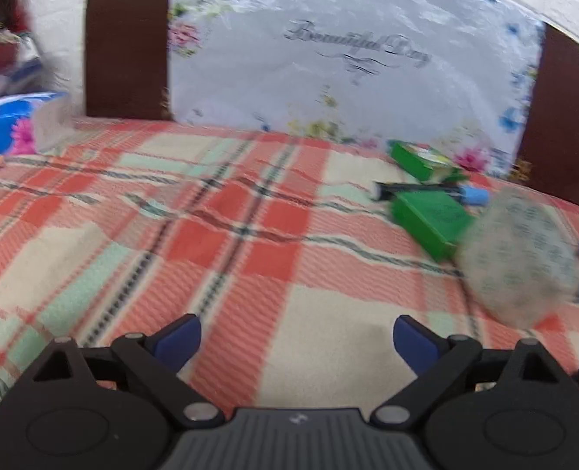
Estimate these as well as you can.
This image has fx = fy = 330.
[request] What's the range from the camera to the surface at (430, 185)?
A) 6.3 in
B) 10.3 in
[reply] B
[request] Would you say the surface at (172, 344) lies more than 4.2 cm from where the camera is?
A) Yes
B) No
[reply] A
